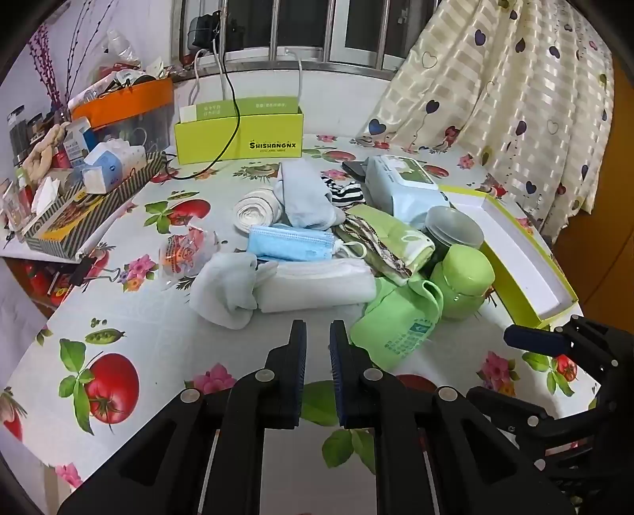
nearer item, the yellow-green box vs the striped cloth near (345,190)	The striped cloth
the blue face mask/the light-green jar closer to camera	The light-green jar
the folded white towel vs the white roll nearer	The folded white towel
more distant of the rolled pale-blue cloth near (304,198) / the tabletop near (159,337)	The rolled pale-blue cloth
